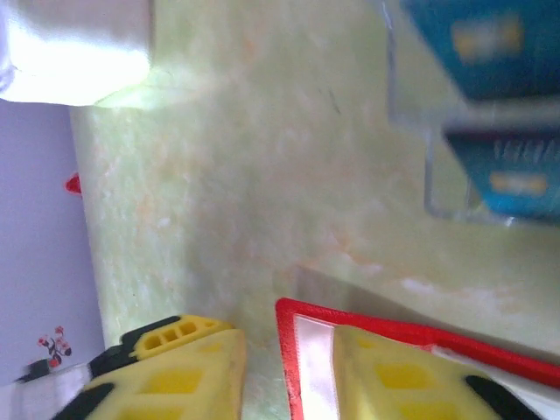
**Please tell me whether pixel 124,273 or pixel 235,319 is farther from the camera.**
Pixel 124,273.

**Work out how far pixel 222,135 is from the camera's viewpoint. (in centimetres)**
21.7 cm.

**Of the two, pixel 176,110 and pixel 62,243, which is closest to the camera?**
Pixel 176,110.

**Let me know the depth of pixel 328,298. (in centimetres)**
16.9 cm.

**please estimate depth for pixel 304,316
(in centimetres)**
17.7 cm.

